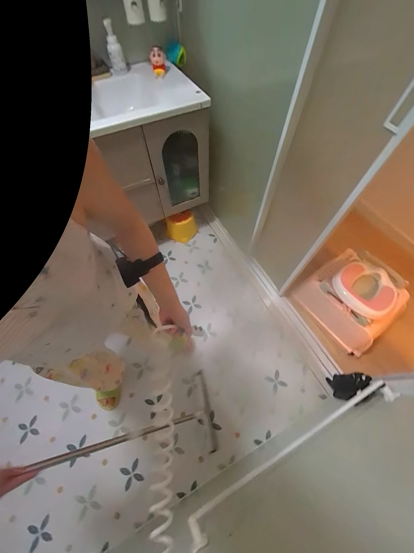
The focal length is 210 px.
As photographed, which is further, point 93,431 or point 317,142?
point 93,431

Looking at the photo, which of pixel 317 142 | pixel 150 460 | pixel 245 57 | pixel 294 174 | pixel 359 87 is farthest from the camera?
pixel 294 174

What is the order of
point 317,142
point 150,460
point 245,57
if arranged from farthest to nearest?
point 150,460, point 317,142, point 245,57

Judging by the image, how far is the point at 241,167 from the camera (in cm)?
125.2

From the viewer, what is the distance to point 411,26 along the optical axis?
289 mm

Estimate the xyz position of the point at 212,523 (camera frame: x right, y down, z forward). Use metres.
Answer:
(0.015, 0.701, 0.606)

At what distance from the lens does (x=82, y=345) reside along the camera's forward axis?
526mm

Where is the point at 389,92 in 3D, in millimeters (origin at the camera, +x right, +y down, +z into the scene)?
(413, -413, 481)

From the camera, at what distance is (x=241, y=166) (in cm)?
124.4

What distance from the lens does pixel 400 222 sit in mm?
1223

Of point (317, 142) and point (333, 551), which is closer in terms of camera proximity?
point (333, 551)

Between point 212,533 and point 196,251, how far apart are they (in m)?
1.281

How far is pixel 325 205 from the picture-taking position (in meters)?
1.155

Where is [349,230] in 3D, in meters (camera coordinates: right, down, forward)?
(0.969, -0.310, 1.454)

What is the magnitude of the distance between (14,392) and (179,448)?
2.890 ft

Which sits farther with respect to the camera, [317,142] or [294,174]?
[294,174]

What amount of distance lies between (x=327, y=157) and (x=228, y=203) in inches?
30.40

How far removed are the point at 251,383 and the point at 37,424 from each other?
106.2 centimetres

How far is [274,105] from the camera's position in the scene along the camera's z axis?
0.768 m

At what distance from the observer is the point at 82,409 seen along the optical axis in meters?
1.060

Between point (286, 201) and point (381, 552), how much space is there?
1408mm

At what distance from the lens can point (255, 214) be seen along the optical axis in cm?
150.4

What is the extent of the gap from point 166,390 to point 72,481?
52.3 centimetres
